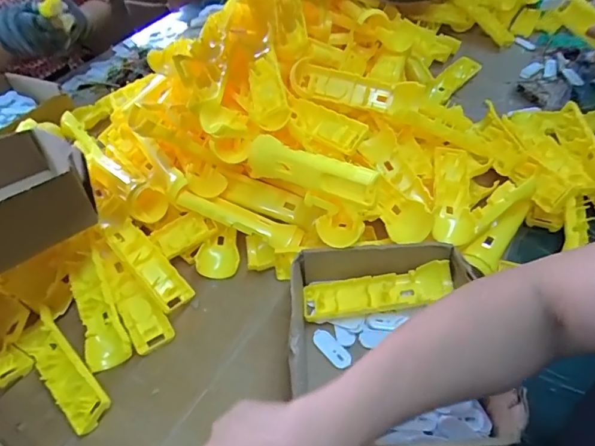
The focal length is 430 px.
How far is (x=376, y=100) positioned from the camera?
579 millimetres

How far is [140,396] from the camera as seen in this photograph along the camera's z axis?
44.1cm

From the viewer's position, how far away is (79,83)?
849mm

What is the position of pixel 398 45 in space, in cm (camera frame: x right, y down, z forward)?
(14.6, -25.7, 62.3)

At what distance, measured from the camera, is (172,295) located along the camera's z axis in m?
0.49

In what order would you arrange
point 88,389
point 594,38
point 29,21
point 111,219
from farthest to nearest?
1. point 29,21
2. point 594,38
3. point 111,219
4. point 88,389

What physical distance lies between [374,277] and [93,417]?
321 millimetres

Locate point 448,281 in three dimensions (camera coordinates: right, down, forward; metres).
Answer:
(0.165, 0.064, 0.472)

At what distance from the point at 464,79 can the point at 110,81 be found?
658 millimetres

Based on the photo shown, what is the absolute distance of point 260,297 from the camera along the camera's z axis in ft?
1.68

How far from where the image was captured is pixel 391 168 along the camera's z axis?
568mm

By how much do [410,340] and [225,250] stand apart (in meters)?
0.30

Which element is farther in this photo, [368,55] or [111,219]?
[368,55]

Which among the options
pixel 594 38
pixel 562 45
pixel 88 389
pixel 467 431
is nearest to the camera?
pixel 467 431

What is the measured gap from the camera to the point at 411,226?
0.49 metres

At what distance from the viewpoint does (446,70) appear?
0.76 meters

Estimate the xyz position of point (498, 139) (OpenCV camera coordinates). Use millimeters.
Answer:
(276, -114, 591)

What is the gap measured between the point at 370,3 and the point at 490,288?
52.7cm

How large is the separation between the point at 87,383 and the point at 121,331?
59 mm

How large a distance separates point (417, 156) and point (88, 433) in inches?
19.29

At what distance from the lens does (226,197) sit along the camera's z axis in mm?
562

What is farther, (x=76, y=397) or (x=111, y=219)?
(x=111, y=219)

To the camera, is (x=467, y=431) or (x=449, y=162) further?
(x=449, y=162)
